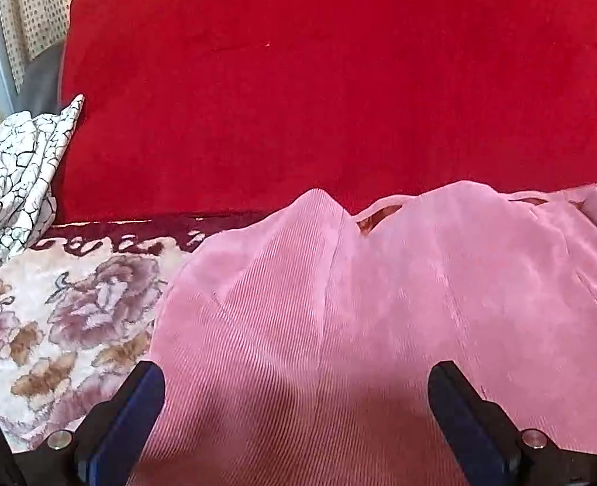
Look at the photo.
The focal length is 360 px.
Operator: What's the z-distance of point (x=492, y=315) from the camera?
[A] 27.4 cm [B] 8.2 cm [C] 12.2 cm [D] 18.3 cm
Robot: [D]
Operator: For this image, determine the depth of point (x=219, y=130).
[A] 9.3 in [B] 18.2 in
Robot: [B]
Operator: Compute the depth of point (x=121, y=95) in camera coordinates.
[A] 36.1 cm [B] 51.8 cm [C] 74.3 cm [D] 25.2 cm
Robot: [B]
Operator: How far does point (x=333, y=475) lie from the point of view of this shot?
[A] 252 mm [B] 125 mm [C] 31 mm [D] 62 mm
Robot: [B]
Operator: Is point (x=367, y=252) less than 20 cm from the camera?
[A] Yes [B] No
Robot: [B]
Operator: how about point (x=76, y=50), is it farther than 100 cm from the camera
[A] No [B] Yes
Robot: [A]
